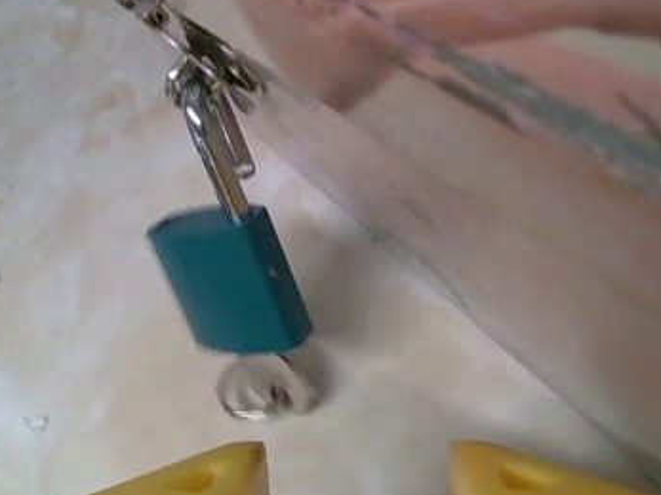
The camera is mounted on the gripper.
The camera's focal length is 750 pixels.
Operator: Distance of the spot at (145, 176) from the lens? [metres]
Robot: 0.208
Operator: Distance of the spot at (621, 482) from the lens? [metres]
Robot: 0.109
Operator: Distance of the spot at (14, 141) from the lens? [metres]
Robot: 0.255
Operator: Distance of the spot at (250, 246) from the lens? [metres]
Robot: 0.120
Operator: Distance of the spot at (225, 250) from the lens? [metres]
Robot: 0.122
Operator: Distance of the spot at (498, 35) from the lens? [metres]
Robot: 0.052
